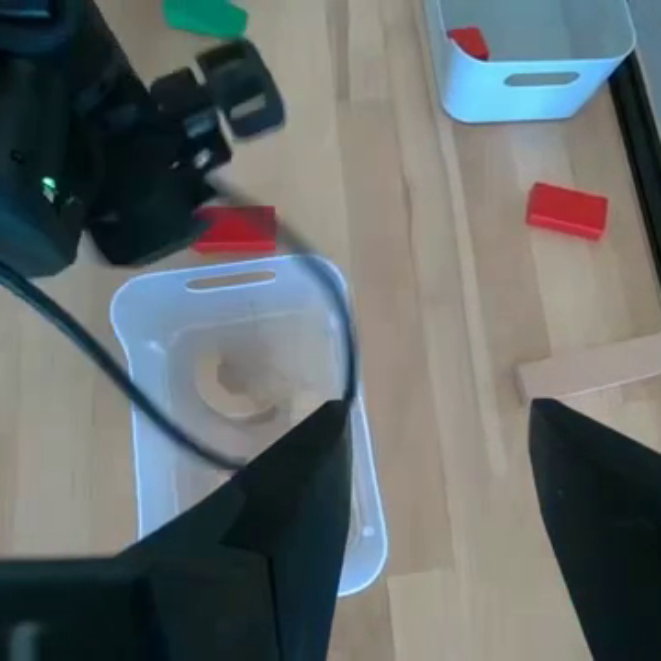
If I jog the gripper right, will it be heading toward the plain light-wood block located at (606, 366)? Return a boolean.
True

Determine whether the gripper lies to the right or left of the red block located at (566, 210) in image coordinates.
Left.

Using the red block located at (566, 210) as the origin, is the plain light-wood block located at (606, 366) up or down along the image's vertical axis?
Down.

